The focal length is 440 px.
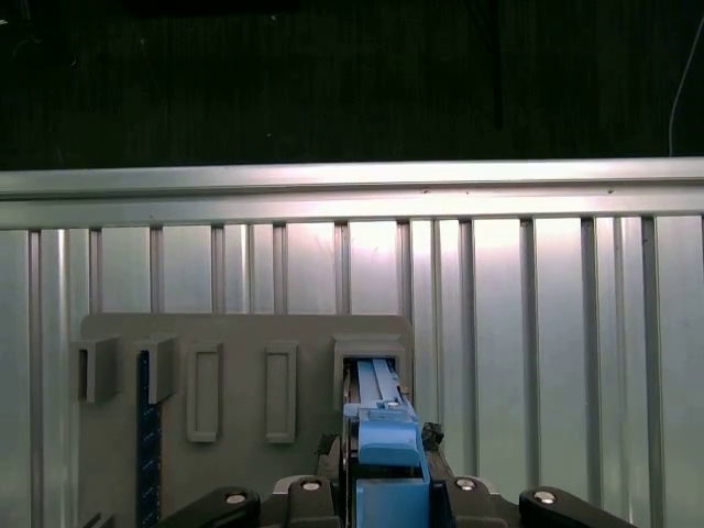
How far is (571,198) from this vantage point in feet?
0.915

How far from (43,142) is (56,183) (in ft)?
3.464

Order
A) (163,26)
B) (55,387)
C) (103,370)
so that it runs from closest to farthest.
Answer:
1. (103,370)
2. (55,387)
3. (163,26)

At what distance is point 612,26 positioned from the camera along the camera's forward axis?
111.1 cm

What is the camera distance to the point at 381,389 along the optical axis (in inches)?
7.01

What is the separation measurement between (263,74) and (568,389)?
3.495ft

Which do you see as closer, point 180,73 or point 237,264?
point 237,264

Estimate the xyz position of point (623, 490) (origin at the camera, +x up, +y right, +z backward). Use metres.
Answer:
(-0.142, 0.174, -0.276)

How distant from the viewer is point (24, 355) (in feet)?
0.901

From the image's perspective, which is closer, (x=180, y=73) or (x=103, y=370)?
(x=103, y=370)

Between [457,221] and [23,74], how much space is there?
51.42 inches

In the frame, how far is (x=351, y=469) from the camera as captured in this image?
0.403 feet

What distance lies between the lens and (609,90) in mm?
1108

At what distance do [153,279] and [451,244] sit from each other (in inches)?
7.53

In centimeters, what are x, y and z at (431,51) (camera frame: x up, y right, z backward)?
(55.4, 20.2, -110.1)

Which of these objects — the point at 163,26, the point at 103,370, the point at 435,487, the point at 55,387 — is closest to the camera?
the point at 435,487

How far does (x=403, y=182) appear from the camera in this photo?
10.91 inches

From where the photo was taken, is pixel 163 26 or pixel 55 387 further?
pixel 163 26

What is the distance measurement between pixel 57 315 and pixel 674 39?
1.464 metres

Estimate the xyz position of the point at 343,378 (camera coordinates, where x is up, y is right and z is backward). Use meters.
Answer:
(-0.059, -0.005, -0.232)

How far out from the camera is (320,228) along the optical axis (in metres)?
0.277

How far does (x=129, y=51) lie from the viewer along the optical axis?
1.098 metres

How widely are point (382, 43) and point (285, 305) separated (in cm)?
102.5
